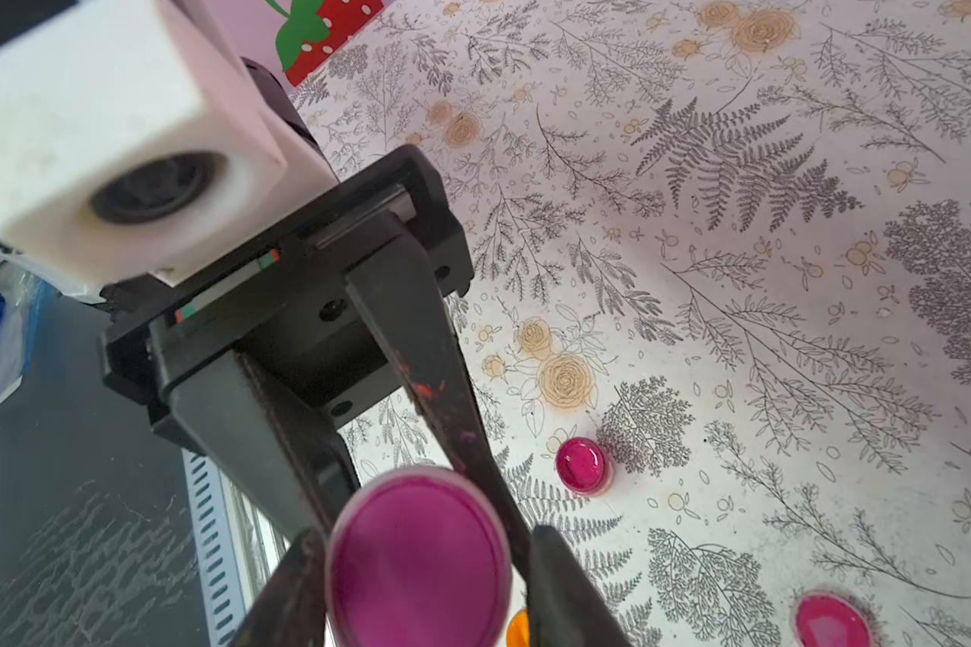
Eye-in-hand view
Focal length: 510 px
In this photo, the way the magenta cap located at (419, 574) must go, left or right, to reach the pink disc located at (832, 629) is right.
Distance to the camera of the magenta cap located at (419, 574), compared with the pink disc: closer.
